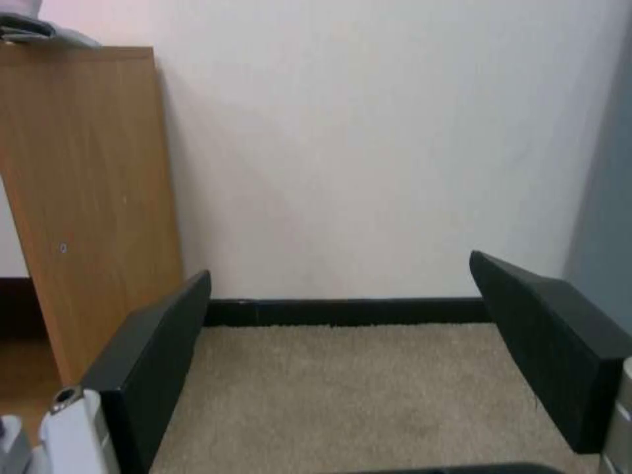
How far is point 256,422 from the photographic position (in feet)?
1.915

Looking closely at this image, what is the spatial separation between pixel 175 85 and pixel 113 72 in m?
0.160

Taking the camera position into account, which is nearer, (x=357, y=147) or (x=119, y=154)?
(x=119, y=154)

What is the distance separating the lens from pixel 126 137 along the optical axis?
1.556 feet

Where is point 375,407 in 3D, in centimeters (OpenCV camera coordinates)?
(11.5, 24.6, 61.7)

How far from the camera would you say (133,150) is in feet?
1.616

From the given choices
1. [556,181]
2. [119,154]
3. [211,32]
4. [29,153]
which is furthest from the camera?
[556,181]

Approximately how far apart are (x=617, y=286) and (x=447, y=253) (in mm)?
309

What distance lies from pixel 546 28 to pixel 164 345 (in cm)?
74.9

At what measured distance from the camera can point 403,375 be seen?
0.676 m

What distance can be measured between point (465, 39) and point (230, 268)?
0.589m

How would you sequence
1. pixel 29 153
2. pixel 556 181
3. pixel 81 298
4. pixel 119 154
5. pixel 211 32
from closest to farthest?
pixel 29 153 < pixel 81 298 < pixel 119 154 < pixel 211 32 < pixel 556 181

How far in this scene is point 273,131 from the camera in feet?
2.061

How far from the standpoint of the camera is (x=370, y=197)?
2.229 feet

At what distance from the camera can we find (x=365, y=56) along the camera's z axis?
0.590 m

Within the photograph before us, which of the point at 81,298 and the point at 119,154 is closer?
the point at 81,298

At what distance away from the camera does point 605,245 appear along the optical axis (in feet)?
2.096

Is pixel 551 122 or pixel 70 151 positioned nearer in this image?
pixel 70 151

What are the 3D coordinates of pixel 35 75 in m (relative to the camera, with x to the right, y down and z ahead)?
(-0.278, -0.120, 0.315)

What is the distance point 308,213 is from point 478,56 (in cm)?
39.8

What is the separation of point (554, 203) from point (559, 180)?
3.9cm

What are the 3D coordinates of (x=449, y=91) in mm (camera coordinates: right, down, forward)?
(258, -212, 616)

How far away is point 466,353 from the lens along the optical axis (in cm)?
72.6
